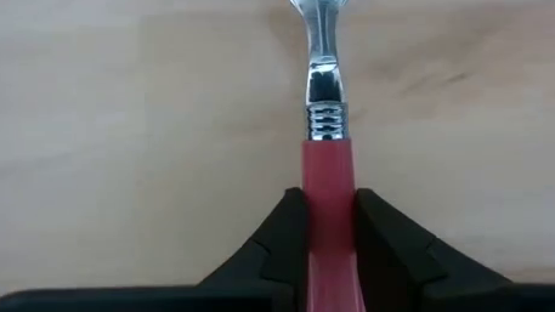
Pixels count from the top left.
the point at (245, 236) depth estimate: 0.143 m
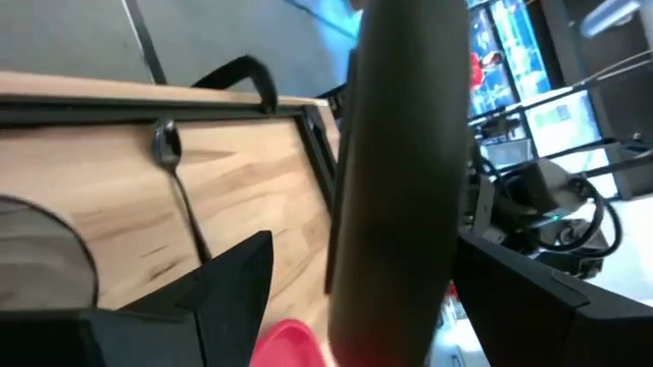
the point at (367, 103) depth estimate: 0.083 m
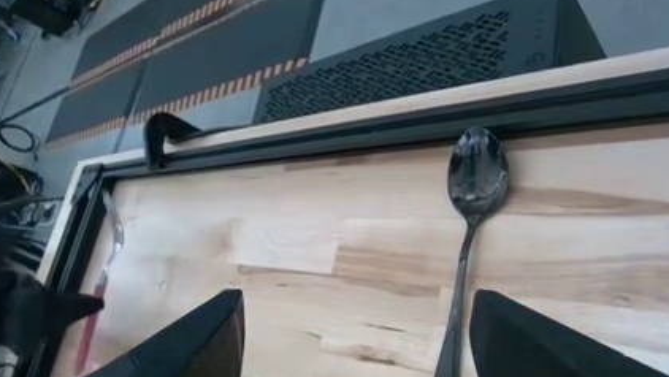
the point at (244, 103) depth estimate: 2.226 m
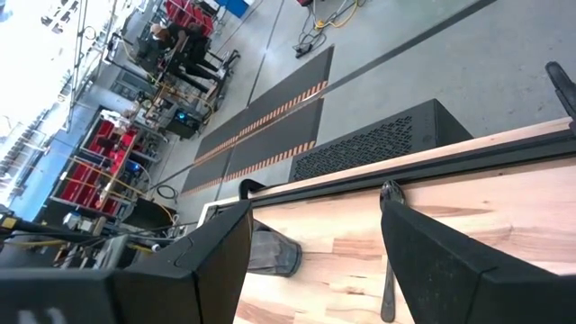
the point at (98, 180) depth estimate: 5.168 m
